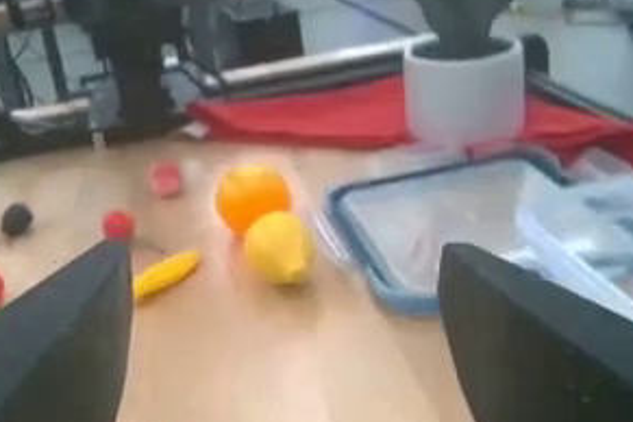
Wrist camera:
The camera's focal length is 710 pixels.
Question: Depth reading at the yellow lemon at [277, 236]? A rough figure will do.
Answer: 434 mm

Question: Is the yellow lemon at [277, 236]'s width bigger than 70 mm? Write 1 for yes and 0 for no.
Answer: 0

